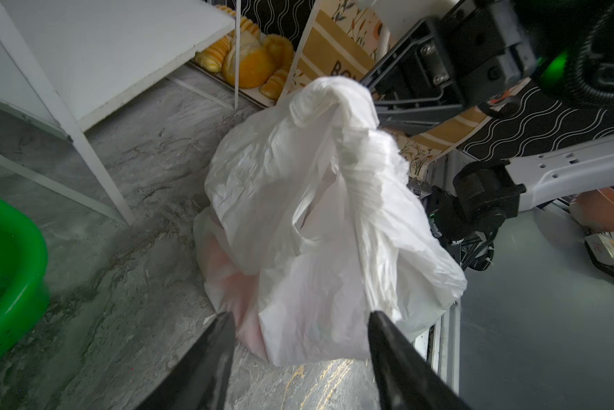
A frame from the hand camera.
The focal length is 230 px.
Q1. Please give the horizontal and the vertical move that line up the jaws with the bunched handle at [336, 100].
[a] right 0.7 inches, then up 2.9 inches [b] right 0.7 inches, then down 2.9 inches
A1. [a]

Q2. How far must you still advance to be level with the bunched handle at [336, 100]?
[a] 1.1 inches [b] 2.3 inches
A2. [b]

